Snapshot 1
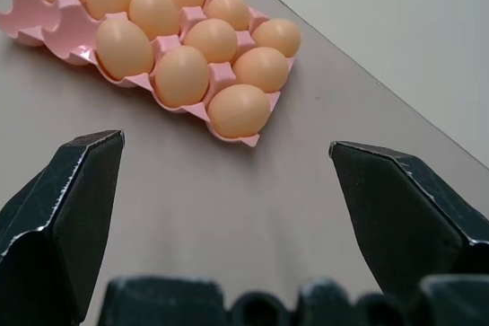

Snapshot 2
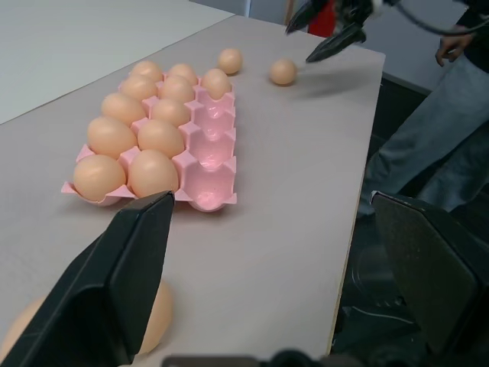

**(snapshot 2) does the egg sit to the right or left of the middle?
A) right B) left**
B

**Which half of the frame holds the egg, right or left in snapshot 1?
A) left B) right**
A

